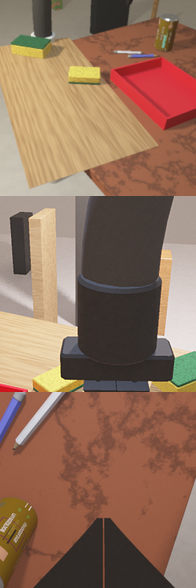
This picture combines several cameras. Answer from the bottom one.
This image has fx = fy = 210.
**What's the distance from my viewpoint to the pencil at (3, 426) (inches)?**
9.4in

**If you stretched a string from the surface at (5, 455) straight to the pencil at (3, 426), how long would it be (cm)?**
3.9cm

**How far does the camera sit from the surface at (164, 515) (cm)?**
29.6cm

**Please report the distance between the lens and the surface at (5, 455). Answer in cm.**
26.4cm

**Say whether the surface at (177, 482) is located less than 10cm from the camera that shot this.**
nope

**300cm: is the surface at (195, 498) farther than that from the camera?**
nope

